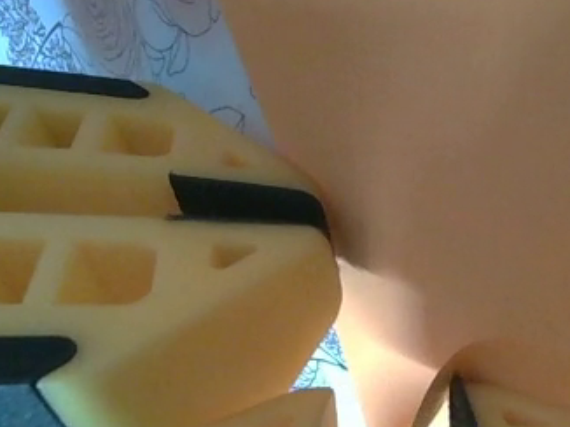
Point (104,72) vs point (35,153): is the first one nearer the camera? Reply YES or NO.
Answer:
NO.
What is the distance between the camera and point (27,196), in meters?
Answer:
Approximately 0.099 metres.
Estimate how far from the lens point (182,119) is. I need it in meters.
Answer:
Approximately 0.109 metres.
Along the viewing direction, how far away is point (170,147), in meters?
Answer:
Approximately 0.107 metres.
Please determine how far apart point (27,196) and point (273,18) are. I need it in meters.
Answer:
Approximately 0.042 metres.
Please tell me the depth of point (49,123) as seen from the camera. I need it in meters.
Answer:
Approximately 0.108 metres.
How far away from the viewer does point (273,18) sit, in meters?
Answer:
Approximately 0.097 metres.
